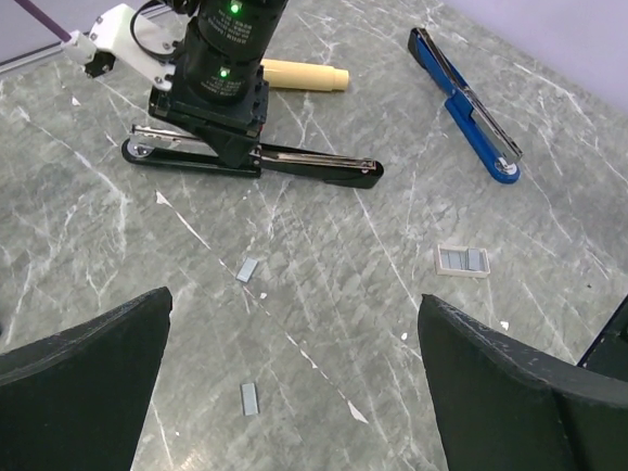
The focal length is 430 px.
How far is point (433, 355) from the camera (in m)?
0.130
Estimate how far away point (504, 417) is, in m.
0.083
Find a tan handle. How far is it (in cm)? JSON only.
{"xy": [302, 74], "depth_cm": 55.5}
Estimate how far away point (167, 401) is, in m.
0.360
